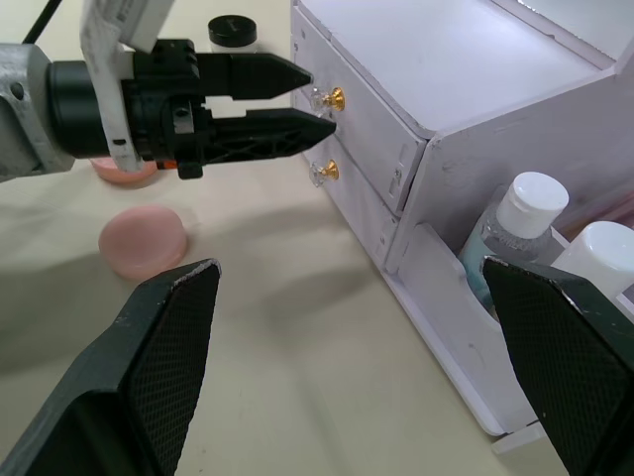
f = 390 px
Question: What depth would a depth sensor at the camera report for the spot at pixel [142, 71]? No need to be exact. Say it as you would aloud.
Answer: Seventeen centimetres.

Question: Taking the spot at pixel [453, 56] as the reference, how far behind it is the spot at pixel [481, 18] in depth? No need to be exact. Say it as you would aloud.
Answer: Three centimetres.

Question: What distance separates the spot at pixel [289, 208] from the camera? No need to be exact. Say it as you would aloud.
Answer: Twenty-nine centimetres.

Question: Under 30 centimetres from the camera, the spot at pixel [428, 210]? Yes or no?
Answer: Yes.

